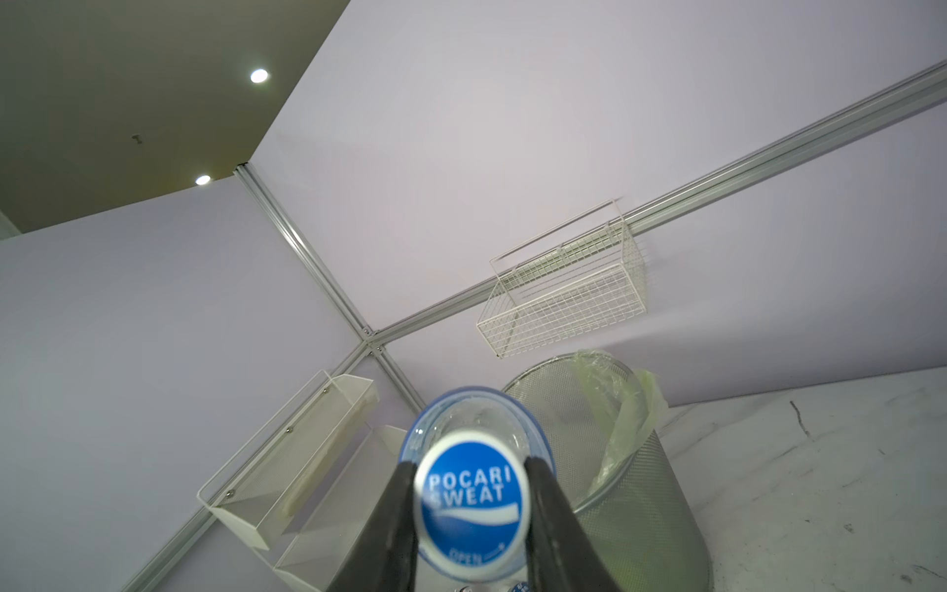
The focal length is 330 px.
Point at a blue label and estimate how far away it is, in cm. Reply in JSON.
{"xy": [471, 500], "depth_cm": 7.7}
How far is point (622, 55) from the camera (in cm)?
47.5
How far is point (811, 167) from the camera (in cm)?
45.8
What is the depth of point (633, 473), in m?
0.354
